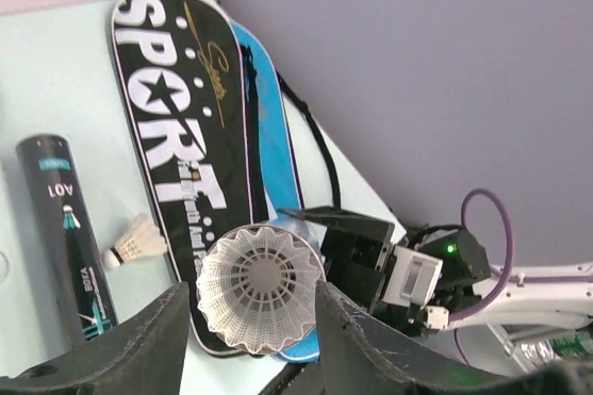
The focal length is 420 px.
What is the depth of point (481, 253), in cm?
46.2
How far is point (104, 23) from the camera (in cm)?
73.0
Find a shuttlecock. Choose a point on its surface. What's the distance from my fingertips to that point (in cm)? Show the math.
Where the fingertips would meet: pixel (250, 292), depth: about 14.9 cm
Shuttlecock: pixel (260, 287), depth: about 20.2 cm
Forward = object depth - fingertip depth = 20.2 - 14.9 = 5.3 cm
Right of the fingertips: about 0.4 cm
Down from the fingertips: about 0.4 cm
Total distance = sqrt(forward^2 + right^2 + down^2) = sqrt(5.3^2 + 0.4^2 + 0.4^2) = 5.3 cm
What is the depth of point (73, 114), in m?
0.63
